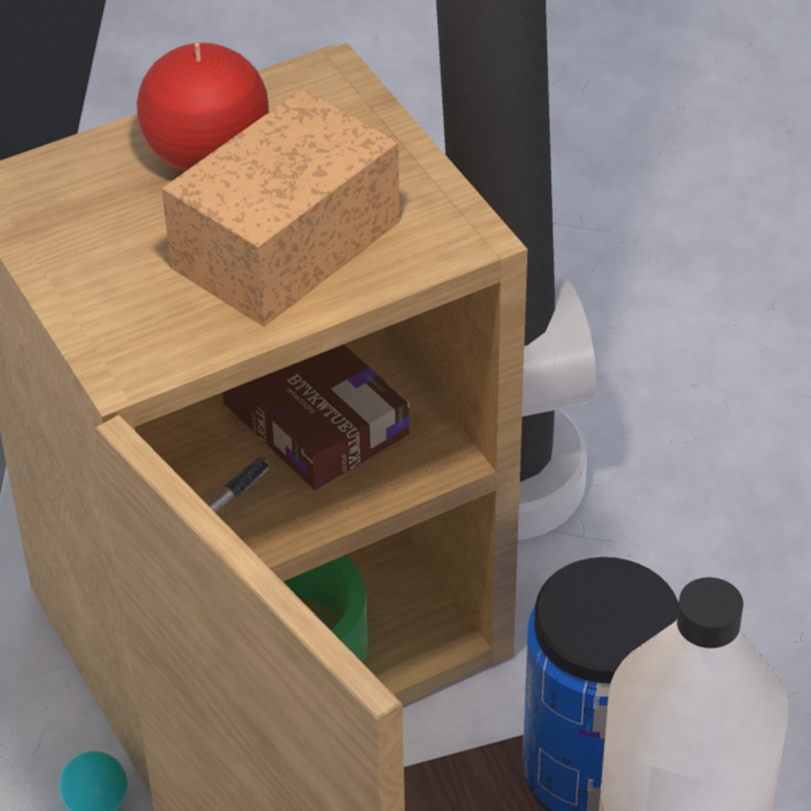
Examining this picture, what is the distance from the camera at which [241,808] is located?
1262 millimetres

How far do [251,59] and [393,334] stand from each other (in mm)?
546

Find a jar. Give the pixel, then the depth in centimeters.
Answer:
[581,669], 130.6 centimeters

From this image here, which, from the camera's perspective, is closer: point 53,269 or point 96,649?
point 53,269

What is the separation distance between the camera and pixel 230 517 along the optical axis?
1338mm

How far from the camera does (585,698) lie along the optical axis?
51.84 inches

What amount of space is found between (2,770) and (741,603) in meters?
0.526

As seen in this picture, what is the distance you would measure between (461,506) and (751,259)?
1.353ft

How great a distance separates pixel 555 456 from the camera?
5.133 feet

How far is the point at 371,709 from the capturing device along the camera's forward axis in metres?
1.046

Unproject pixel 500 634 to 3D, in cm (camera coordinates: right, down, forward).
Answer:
(5.8, 14.0, 147.1)

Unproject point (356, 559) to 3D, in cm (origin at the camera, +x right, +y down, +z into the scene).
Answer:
(-3.1, 9.7, 152.9)

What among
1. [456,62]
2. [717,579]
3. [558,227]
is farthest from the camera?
[558,227]

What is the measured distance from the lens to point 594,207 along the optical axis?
178.3cm

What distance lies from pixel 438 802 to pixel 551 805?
6.8 cm

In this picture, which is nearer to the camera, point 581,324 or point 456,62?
point 456,62

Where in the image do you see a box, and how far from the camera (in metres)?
(282, 205), 1.189 metres

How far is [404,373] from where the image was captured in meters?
1.413

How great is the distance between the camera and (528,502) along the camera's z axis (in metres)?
1.538
